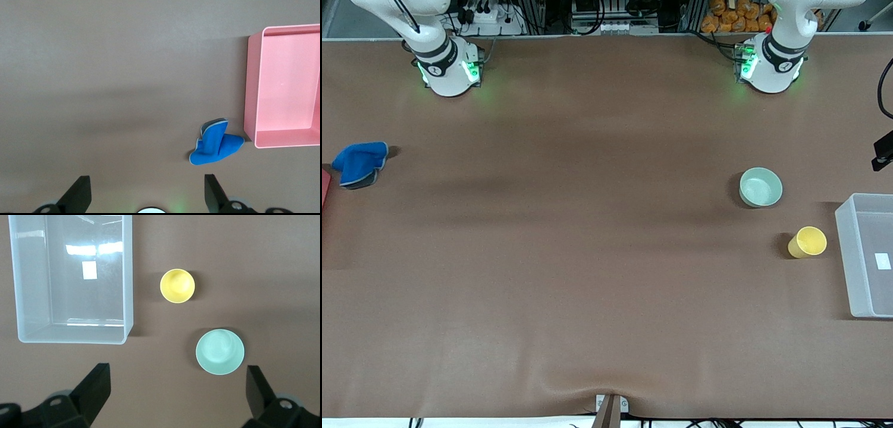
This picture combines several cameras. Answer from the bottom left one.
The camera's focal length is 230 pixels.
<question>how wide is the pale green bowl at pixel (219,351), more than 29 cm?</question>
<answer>nope</answer>
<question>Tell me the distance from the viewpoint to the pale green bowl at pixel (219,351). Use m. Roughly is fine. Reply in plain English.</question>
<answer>The distance from the camera to the pale green bowl at pixel (219,351) is 0.62 m.</answer>
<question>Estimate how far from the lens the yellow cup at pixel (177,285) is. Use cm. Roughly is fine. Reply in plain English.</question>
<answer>The yellow cup at pixel (177,285) lies at roughly 59 cm from the camera.</answer>
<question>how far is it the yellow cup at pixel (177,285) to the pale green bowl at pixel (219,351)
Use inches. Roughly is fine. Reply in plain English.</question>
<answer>The straight-line distance between the yellow cup at pixel (177,285) and the pale green bowl at pixel (219,351) is 8 in.</answer>
